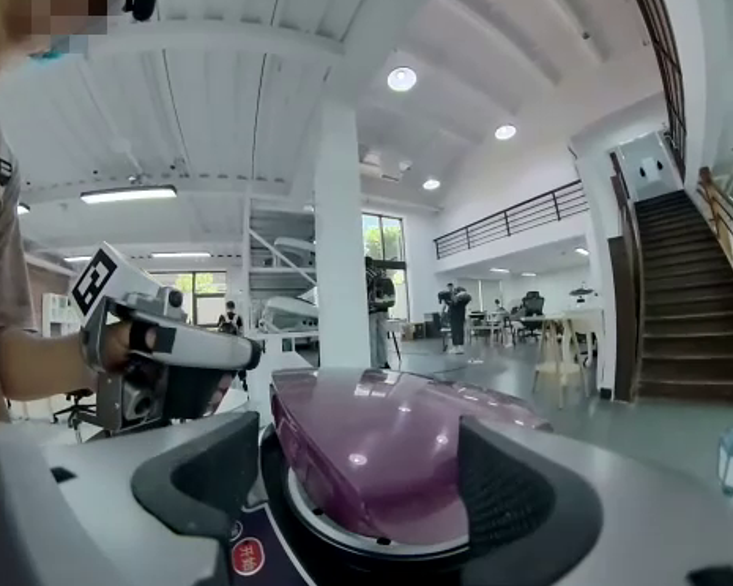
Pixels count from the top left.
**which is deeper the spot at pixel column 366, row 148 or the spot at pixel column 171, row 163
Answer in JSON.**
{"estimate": "spot at pixel column 366, row 148"}

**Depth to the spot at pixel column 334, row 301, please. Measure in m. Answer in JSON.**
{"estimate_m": 1.39}

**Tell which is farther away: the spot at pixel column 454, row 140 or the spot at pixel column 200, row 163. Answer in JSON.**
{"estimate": "spot at pixel column 454, row 140"}

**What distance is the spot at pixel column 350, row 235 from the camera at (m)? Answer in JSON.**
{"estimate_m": 1.46}

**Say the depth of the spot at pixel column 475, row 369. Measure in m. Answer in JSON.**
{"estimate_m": 3.24}

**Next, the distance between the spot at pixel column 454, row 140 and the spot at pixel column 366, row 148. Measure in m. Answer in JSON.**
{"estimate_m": 2.72}

